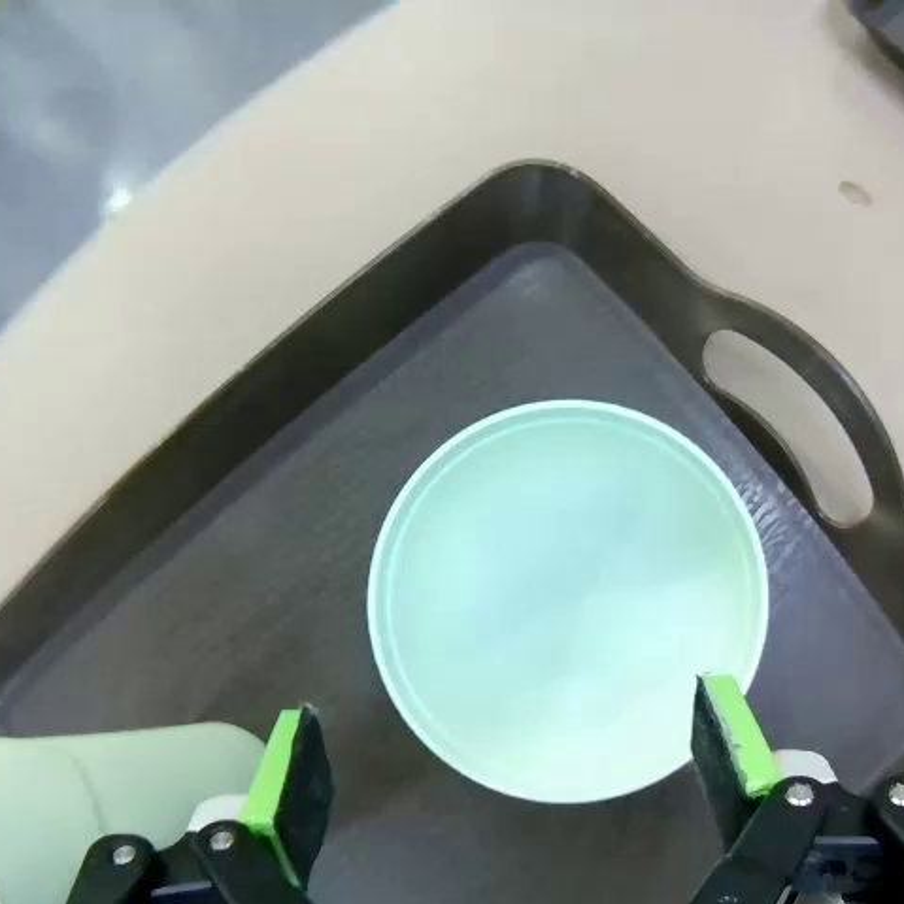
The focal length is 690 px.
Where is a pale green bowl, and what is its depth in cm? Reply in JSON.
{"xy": [565, 597], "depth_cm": 22.5}
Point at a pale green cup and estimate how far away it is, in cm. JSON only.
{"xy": [65, 810], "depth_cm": 12.6}
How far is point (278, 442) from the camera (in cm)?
27.3
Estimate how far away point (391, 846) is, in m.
0.23
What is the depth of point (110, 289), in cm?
31.0
